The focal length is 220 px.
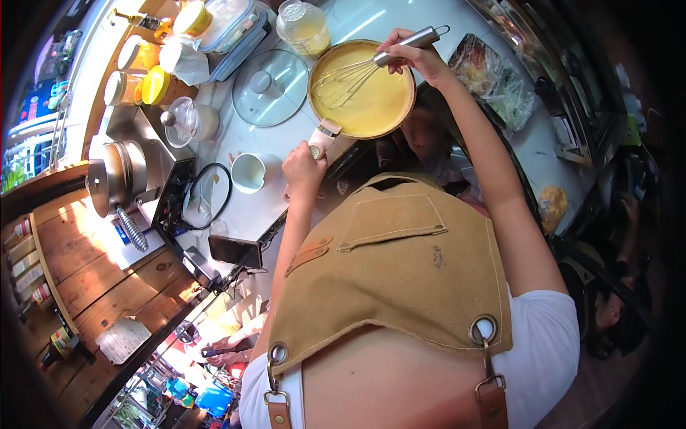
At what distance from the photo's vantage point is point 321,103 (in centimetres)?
41.0

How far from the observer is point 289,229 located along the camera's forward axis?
0.405 m

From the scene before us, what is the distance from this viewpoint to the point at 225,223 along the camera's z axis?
547mm

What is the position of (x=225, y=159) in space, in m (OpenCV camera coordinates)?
(-0.282, -0.133, 0.494)

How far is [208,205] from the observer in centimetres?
53.6

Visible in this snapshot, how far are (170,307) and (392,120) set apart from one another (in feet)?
2.419

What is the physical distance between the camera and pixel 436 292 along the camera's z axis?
0.152 meters

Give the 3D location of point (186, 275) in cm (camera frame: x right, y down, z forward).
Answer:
(-47.9, 20.0, 56.3)

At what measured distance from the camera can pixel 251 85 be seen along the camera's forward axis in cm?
41.1

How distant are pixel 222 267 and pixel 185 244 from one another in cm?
15.6

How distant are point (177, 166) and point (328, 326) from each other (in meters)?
0.511

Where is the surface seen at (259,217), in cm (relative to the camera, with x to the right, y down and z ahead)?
(-19.0, 1.2, 51.8)

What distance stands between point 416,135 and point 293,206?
609 mm

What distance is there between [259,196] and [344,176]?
0.814m

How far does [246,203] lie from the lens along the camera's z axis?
1.685 ft

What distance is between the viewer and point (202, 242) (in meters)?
0.576

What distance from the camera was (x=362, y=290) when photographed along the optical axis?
0.176m
